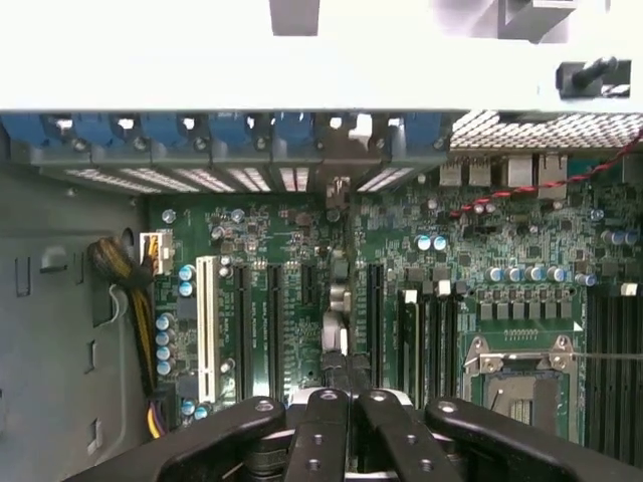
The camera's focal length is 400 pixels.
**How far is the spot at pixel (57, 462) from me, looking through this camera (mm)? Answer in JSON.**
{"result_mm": 158}

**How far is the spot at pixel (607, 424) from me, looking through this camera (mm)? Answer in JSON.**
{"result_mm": 256}

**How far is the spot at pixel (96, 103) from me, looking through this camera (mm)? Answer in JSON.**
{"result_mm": 92}

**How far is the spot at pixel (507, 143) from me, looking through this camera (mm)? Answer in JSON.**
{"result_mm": 202}

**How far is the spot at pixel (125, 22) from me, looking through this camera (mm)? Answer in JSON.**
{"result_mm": 248}

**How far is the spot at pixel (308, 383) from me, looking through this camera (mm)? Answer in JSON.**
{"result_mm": 247}

